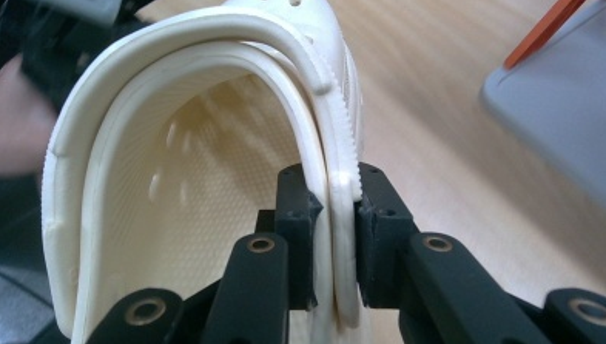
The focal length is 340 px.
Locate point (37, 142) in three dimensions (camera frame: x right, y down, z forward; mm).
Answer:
(-205, -23, 254)

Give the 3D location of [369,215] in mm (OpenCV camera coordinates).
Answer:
(16, 10, 81)

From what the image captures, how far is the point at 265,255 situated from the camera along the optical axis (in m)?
0.068

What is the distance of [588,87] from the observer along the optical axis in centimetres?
25.1

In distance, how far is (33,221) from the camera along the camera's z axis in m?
0.312

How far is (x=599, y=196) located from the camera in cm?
22.1

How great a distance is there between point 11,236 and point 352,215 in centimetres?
36.6

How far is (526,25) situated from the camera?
11.40 inches

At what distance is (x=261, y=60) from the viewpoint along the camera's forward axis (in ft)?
0.310

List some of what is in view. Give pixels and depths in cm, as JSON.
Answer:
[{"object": "grey box", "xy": [565, 102], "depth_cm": 24.9}, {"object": "orange clip", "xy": [548, 25], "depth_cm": 23.5}]

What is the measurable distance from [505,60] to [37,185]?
0.419 metres

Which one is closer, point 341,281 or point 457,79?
point 341,281

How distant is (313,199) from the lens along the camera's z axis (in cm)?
8.8

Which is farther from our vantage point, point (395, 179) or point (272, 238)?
point (395, 179)

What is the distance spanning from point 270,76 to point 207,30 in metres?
0.021

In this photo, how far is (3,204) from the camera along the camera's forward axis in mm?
302

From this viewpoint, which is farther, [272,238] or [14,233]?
[14,233]

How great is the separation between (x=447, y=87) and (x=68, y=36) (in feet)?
0.917
